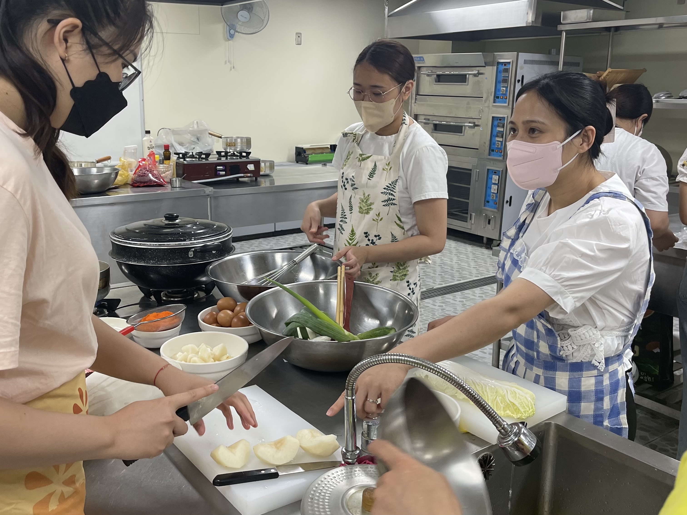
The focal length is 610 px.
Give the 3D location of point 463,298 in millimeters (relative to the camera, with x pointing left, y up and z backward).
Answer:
(-910, -313, -4696)

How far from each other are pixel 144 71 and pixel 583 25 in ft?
13.3

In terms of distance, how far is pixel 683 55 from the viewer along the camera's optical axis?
18.4ft

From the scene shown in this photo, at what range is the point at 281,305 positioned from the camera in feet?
5.96

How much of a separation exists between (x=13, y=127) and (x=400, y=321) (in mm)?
1201

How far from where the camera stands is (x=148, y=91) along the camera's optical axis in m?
6.22

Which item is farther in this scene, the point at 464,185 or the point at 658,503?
the point at 464,185

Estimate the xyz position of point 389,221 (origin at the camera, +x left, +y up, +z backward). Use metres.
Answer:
(-0.17, 0.13, -2.30)

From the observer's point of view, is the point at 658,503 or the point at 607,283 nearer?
the point at 658,503

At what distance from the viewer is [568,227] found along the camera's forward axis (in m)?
1.48

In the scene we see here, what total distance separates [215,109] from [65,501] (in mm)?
6261

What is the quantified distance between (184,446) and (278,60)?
6.48 m

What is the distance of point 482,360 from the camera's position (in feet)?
11.9

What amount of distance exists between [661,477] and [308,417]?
27.2 inches

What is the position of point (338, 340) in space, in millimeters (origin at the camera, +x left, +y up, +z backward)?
(14, -209, -1539)

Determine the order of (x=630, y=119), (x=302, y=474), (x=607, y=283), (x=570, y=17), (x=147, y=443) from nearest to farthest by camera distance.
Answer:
1. (x=147, y=443)
2. (x=302, y=474)
3. (x=607, y=283)
4. (x=630, y=119)
5. (x=570, y=17)

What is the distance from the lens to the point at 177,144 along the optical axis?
19.4ft

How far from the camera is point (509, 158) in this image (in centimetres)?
179

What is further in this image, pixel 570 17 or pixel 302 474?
pixel 570 17

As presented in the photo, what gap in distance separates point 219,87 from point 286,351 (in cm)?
570

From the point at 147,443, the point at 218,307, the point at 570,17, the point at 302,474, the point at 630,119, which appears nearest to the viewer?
the point at 147,443

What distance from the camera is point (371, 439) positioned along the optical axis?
1.13 m

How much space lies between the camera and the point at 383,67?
2.25 metres
